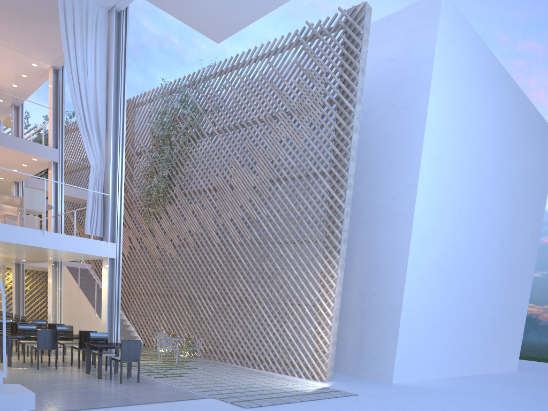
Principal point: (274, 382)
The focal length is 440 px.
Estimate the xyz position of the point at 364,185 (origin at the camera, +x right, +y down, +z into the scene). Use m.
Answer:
(1.23, -2.66, 5.96)

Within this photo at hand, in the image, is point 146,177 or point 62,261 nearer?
point 62,261

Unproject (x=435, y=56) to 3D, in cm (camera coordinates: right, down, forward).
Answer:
(191, -386, 521)

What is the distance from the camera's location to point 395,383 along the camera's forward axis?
5.82 meters

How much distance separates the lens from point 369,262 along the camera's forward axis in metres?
5.96

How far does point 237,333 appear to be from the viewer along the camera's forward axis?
620cm

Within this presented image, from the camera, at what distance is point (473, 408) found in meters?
4.48

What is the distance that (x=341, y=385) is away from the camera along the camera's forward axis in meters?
5.29

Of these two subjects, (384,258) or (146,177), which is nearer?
(384,258)

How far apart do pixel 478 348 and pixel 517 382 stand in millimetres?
887

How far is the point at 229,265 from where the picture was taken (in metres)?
6.22

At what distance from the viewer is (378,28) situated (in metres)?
5.70

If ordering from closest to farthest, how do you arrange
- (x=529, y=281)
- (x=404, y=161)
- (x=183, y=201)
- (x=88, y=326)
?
(x=404, y=161) → (x=183, y=201) → (x=88, y=326) → (x=529, y=281)

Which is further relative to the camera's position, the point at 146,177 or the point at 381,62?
the point at 146,177

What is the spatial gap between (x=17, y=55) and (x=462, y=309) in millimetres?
7044

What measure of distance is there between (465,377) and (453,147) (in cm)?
346

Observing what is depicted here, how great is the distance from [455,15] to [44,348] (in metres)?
6.20

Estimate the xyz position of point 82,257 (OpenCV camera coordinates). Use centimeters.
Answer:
(-225, -147, 516)

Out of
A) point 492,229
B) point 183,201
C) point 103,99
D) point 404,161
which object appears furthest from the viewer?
point 492,229

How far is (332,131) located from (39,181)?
5.49 metres

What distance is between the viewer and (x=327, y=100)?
5.11 metres

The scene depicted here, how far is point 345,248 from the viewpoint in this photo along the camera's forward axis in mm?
5242

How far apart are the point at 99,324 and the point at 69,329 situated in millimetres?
2250
